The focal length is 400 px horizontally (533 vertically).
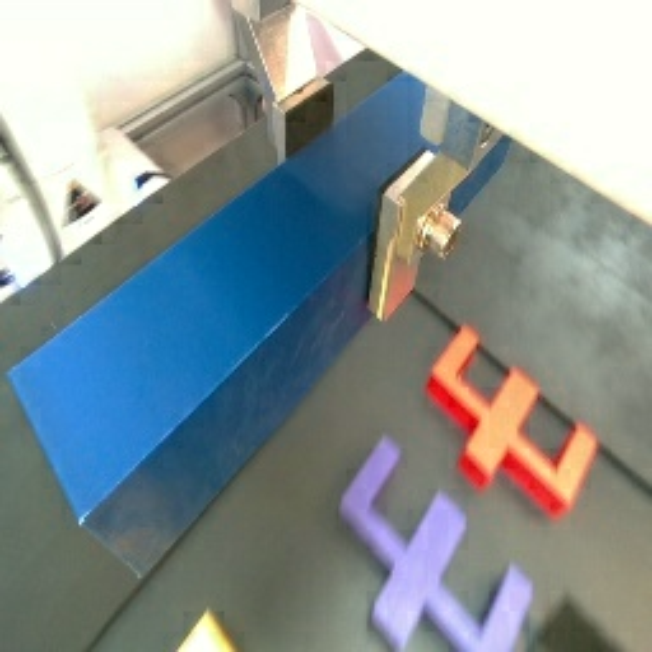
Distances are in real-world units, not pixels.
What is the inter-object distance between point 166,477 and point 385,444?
0.31 metres

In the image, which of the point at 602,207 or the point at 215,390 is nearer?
the point at 215,390

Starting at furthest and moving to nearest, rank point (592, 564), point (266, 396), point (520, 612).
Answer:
point (592, 564) → point (520, 612) → point (266, 396)

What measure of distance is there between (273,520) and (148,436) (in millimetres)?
311

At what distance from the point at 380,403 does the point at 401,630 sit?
176mm

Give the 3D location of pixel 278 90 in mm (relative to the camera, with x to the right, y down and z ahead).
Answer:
(-14, -62, 138)

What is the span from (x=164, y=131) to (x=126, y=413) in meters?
0.77

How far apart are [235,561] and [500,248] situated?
1.259ft

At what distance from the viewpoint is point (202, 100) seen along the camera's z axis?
2.638ft

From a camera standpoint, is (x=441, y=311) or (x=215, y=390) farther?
(x=441, y=311)

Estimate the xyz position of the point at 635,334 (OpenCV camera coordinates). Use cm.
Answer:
(32.4, 0.5, 40.4)

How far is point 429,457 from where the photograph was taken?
16.37 inches

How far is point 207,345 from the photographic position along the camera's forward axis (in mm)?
108

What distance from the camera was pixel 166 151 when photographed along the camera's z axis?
0.87 meters

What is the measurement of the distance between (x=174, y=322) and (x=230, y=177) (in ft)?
1.16

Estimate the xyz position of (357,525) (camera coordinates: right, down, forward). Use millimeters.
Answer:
(35, 132, 356)

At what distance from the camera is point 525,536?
379 mm

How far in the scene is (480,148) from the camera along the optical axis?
108 millimetres

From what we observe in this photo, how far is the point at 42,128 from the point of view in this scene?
0.37m

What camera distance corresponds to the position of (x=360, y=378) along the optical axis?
1.511 ft

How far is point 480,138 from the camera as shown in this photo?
10.6 cm

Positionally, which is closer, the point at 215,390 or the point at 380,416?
the point at 215,390

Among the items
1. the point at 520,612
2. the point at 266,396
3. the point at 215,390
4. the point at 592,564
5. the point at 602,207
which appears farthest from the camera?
the point at 602,207
